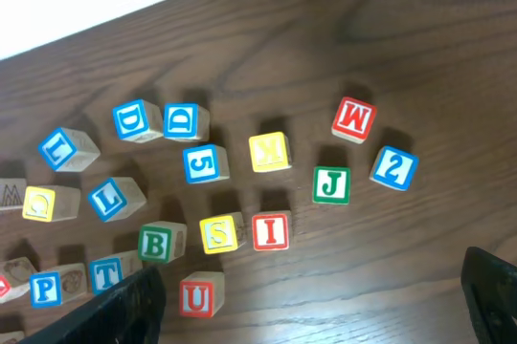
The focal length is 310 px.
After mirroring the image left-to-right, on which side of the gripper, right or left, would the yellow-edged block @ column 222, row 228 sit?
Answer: right
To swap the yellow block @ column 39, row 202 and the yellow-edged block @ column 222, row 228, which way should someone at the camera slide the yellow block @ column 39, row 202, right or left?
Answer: right
